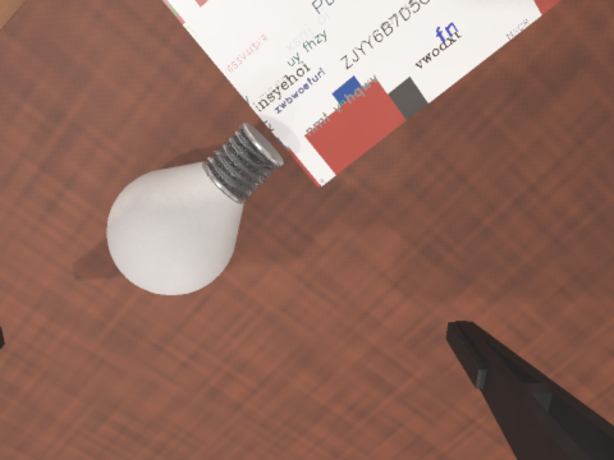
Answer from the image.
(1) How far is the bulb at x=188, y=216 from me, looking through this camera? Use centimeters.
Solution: 11.0
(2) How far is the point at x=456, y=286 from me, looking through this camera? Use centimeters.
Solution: 15.6
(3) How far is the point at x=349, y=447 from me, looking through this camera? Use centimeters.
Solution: 17.8
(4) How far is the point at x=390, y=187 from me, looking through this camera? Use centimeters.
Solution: 14.1
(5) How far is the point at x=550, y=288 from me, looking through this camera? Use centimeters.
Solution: 15.9
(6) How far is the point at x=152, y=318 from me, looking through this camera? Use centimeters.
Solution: 15.1
